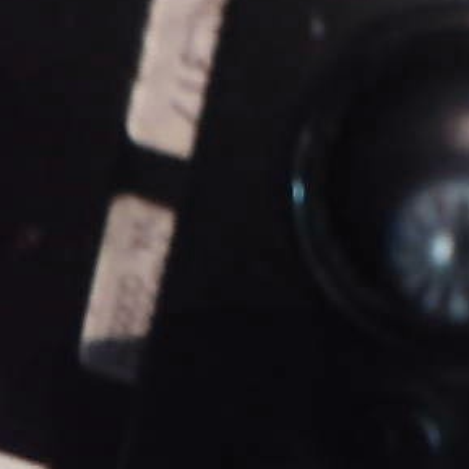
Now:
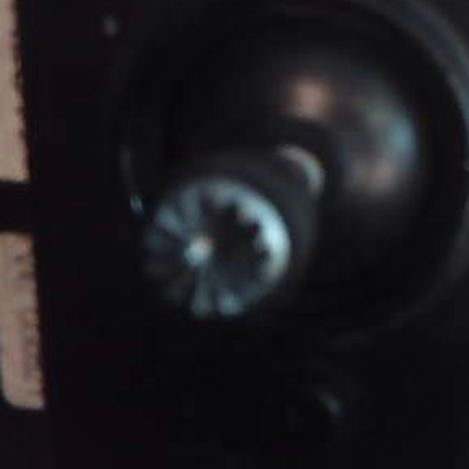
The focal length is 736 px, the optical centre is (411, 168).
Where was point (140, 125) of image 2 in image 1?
moved
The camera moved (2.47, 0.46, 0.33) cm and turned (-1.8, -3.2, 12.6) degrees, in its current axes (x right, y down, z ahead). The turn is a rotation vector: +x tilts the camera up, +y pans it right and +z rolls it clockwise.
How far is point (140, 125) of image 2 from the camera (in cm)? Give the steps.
Match in image 1: it moved, so can't triangulate
Estimated depth ≈ 5.8 cm
